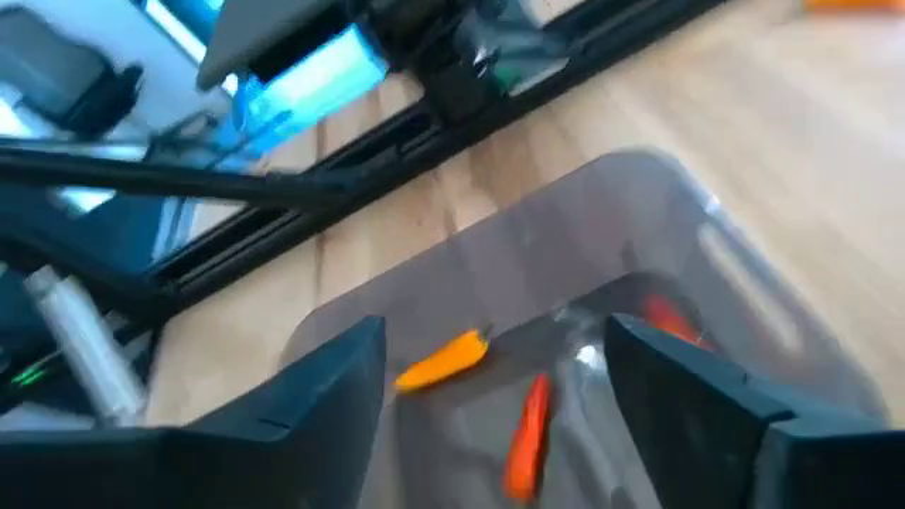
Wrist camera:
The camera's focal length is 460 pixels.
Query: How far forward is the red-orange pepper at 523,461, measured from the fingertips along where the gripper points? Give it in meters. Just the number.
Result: 0.071
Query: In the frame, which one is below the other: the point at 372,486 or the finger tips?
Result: the point at 372,486
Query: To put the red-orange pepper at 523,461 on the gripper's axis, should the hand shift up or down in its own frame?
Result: down
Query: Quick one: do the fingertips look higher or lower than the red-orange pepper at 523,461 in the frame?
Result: higher
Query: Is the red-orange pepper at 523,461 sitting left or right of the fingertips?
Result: right
